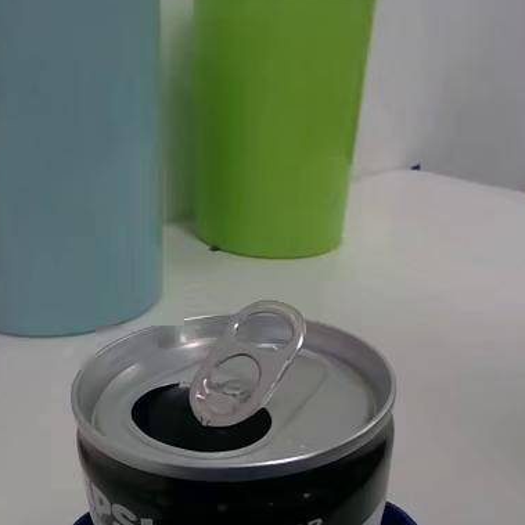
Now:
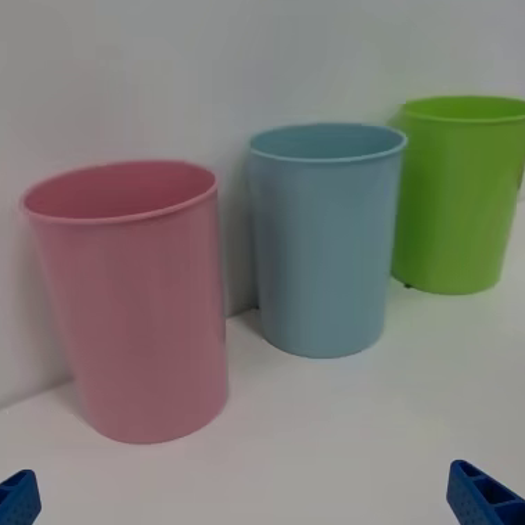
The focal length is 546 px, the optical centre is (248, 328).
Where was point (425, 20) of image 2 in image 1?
out of view
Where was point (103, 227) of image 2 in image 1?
out of view
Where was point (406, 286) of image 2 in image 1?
[212, 249]
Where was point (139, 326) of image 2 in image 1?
out of view
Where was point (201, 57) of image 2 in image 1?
out of view
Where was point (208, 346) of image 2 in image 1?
out of view
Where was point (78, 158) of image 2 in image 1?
out of view
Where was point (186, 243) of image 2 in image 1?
out of view
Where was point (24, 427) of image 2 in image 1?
out of view
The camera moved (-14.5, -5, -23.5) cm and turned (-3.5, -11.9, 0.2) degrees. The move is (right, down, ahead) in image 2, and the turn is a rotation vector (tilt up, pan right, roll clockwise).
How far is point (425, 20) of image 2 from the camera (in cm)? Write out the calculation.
Same point in image 1: out of view, so can't triangulate
Estimated depth ≈ 67.3 cm
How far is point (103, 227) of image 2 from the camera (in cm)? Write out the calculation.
Same point in image 1: out of view, so can't triangulate
Estimated depth ≈ 39.4 cm
